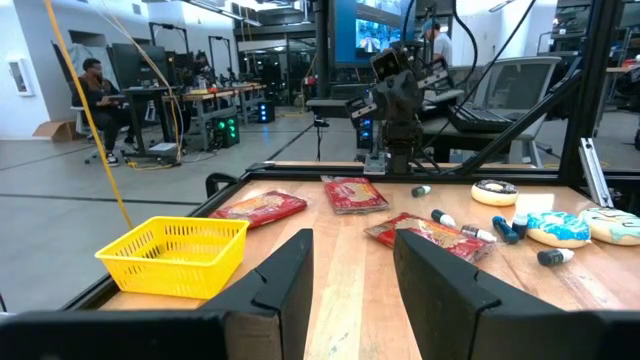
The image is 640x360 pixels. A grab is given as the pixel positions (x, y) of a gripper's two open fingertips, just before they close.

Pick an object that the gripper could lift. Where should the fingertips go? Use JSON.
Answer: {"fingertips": [[535, 263], [580, 259]]}

